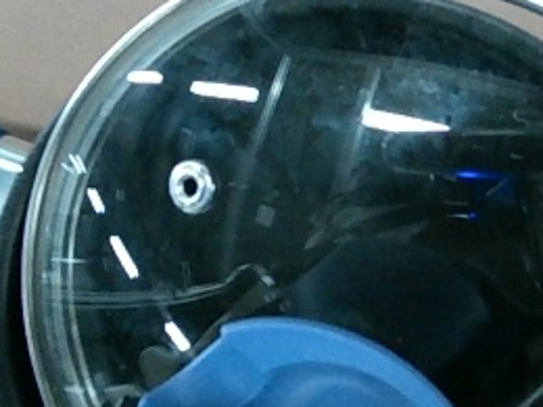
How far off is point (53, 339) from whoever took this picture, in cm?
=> roughly 20 centimeters
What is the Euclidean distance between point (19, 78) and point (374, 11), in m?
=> roughly 0.15 meters
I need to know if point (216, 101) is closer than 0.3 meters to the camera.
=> yes
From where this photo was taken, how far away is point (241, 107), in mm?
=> roughly 178 millimeters
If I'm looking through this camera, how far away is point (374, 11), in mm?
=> roughly 169 millimeters
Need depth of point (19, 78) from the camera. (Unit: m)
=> roughly 0.28 meters
